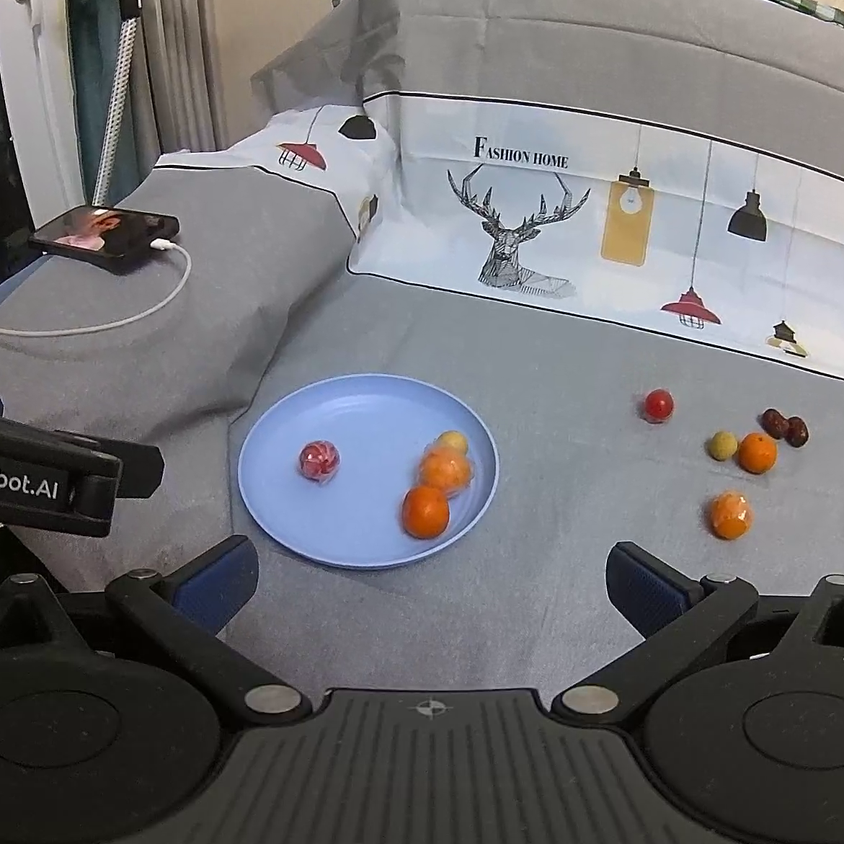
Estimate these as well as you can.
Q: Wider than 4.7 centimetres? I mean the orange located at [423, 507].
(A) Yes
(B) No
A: B
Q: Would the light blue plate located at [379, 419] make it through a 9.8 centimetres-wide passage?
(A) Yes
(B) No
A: B
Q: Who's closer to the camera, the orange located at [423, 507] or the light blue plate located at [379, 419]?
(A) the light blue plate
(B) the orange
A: B
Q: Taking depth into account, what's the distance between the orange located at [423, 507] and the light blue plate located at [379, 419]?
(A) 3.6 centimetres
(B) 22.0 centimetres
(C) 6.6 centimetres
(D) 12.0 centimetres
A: D
